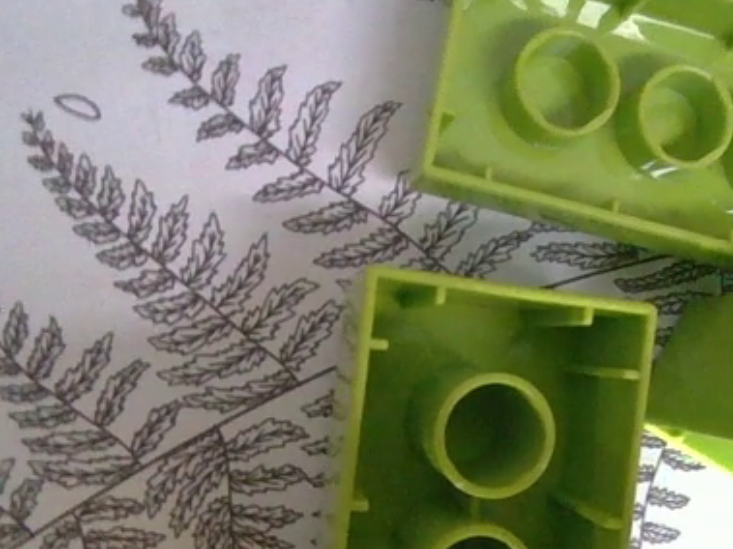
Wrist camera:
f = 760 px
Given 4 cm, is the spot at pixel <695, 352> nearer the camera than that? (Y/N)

N

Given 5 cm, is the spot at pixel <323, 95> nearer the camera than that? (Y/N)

N

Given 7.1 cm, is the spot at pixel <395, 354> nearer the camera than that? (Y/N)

N

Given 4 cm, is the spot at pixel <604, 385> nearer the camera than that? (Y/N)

N

